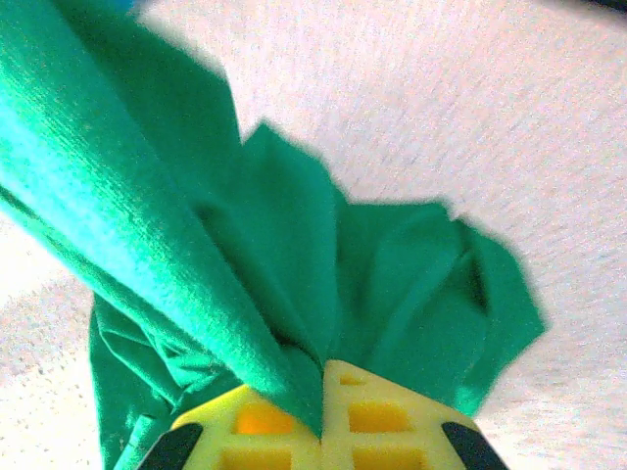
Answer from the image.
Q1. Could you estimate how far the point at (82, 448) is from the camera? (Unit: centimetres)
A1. Relative to the camera, the point at (82, 448) sits at a depth of 27.6 centimeters.

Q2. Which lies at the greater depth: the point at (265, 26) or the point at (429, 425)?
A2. Checking the point at (265, 26) against the point at (429, 425), the farther from the camera turns out to be the point at (265, 26).

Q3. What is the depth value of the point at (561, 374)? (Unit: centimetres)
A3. The range from the camera to the point at (561, 374) is 25.9 centimeters.

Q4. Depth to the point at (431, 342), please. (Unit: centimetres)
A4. In camera coordinates, the point at (431, 342) has a depth of 25.9 centimeters.

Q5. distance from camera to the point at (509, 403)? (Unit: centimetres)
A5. The range from the camera to the point at (509, 403) is 25.6 centimeters.

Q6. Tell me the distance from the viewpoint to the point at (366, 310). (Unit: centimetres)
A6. The camera sees the point at (366, 310) at a depth of 26.6 centimeters.

